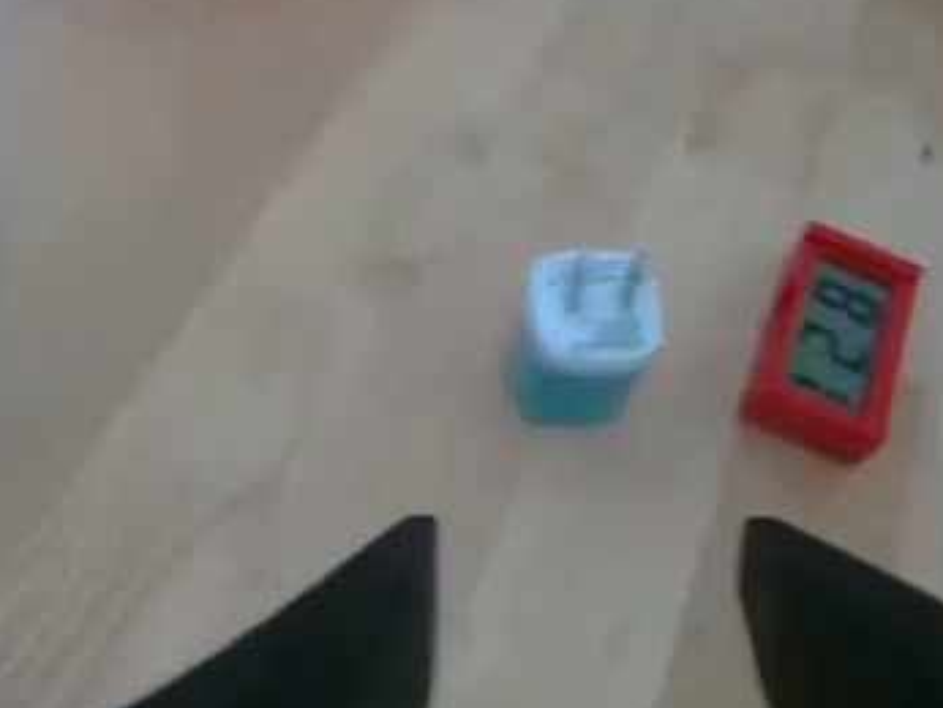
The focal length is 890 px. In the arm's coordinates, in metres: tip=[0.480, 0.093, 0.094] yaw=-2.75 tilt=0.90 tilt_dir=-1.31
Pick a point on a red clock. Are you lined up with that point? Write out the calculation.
Red clock: at (821, 385)
Spot straight below the gripper: (486, 706)
Gap right in the picture ≈ 0.083 m
Gap up in the picture ≈ 0.078 m
Picture right, in the arm's axes = (cos(yaw), sin(yaw)) = (cos(-2.75), sin(-2.75)) = (-0.924, -0.382)
Picture up, in the arm's axes = (-sin(yaw), cos(yaw)) = (0.382, -0.924)
Move = gap right × picture right + gap up × picture up = 0.083 × (-0.924, -0.382) + 0.078 × (0.382, -0.924) = (-0.047, -0.104) m
Target = tip + move = (0.480, 0.093) + (-0.047, -0.104) = (0.433, -0.011) m
Length of the move = √((-0.047)² + (-0.104)²) = 0.114 m
Lined up (within 0.02 m)? 0.114 ≥ 0.02, so no
